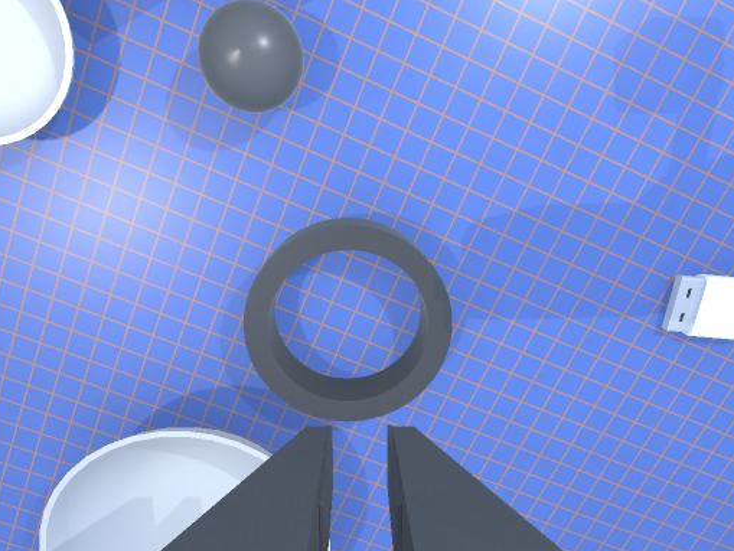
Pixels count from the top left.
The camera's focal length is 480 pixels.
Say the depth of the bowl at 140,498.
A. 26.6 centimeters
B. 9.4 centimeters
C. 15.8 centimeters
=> A.
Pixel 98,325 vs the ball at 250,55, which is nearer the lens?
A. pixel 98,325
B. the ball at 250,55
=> B.
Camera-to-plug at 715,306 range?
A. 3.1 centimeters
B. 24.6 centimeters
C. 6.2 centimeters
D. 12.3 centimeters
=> B.
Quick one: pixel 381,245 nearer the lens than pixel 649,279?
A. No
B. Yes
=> B.
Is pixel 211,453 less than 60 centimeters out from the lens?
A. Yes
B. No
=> A.
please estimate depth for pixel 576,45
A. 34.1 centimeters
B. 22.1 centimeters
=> B.
